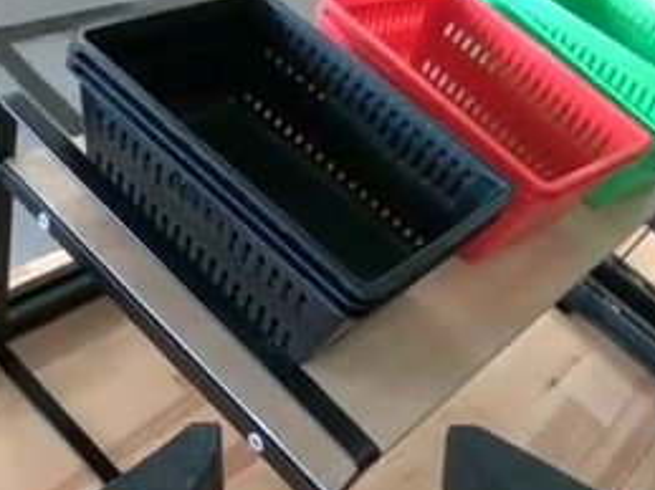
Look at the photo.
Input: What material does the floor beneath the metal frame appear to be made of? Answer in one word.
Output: Wood
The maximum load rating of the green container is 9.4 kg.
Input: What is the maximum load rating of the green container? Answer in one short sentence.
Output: The green container's maximum load rating is 9.4 kg.
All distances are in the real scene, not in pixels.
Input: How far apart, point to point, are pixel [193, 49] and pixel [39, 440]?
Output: 215 mm.
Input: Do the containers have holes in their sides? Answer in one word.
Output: Yes
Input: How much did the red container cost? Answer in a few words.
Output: Can't tell from the photo.
